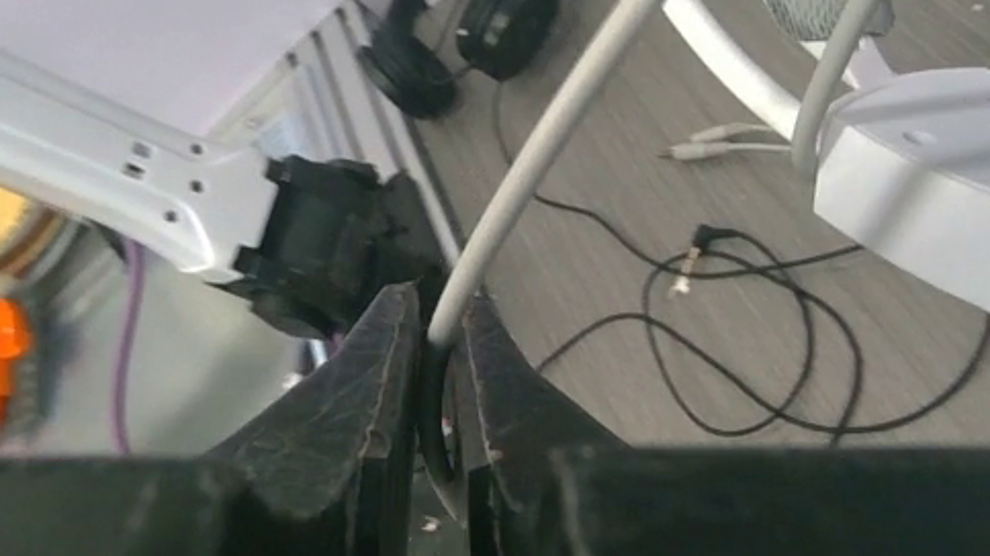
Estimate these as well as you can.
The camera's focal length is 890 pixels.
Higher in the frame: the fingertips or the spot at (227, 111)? the spot at (227, 111)
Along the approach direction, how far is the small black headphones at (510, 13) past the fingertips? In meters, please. around 0.35 m
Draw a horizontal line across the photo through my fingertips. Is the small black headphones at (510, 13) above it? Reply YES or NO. YES
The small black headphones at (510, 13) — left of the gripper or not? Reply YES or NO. NO
